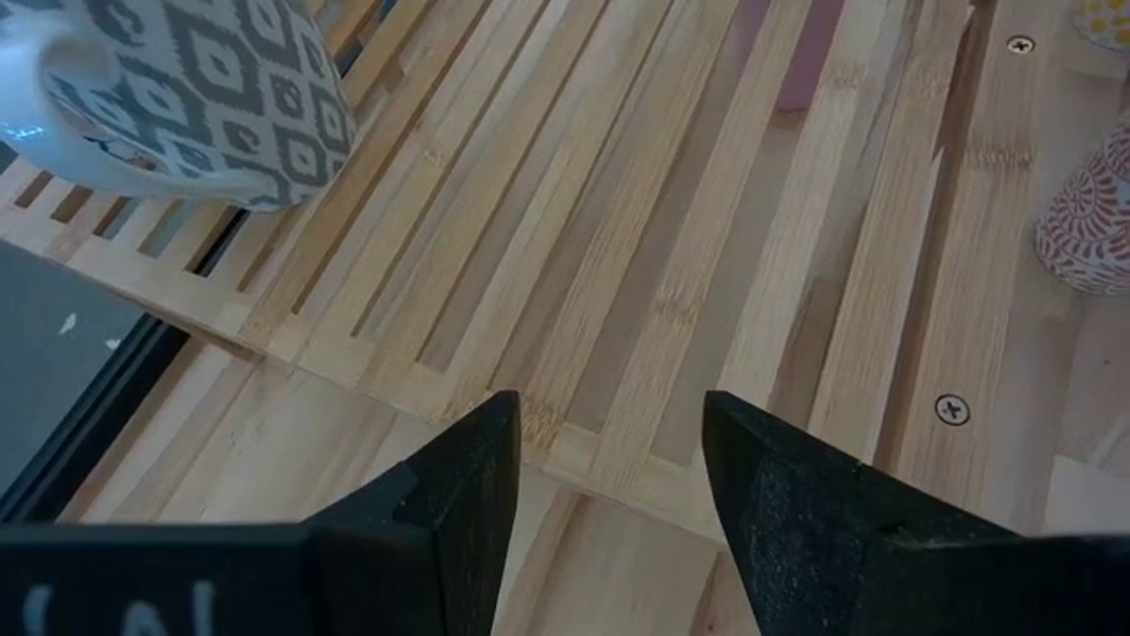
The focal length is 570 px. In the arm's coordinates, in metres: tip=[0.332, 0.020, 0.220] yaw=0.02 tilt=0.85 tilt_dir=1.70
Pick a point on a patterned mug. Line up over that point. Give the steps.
Patterned mug: at (1084, 223)
Where the gripper would land: (633, 490)
Offset right in the picture ≈ 0.242 m
Offset up in the picture ≈ 0.154 m
Picture right, in the arm's axes = (cos(yaw), sin(yaw)) = (cos(0.02), sin(0.02)) = (1.000, 0.020)
Picture up, in the arm's axes = (-sin(yaw), cos(yaw)) = (-0.020, 1.000)
Move = offset right × picture right + offset up × picture up = 0.242 × (1.000, 0.020) + 0.154 × (-0.020, 1.000) = (0.239, 0.159) m
Goal = tip + move = (0.332, 0.020) + (0.239, 0.159) = (0.571, 0.179) m
Length of the move = √(0.239² + 0.159²) = 0.287 m
Lined up already (within 0.02 m)? 0.287 ≥ 0.02, so no
